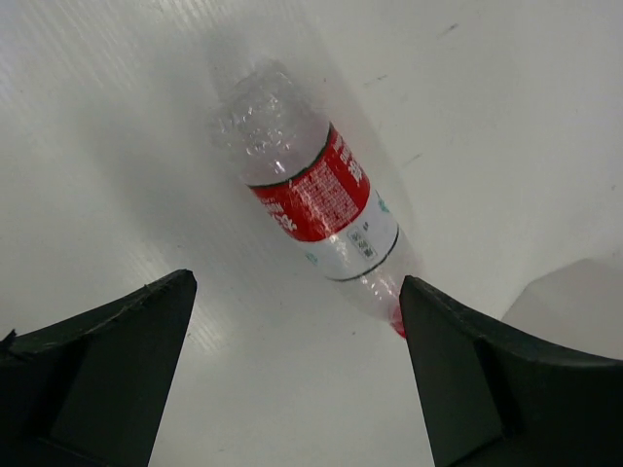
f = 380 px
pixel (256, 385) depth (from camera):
34cm
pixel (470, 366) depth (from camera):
8cm
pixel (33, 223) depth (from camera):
24cm
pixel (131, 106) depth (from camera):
22cm
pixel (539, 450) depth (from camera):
6cm
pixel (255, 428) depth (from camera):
37cm
